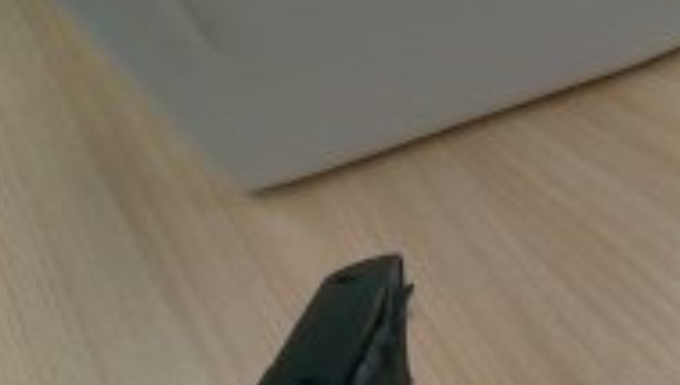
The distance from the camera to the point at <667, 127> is 8 inches.
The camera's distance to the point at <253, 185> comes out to 9 inches.
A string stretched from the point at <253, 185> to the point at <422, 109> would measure 2 inches.
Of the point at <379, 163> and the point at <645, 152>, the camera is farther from the point at <379, 163>.
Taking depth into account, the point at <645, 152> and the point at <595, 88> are 1 inch apart.
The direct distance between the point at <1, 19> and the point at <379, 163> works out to 8 inches.
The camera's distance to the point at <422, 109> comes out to 9 inches.
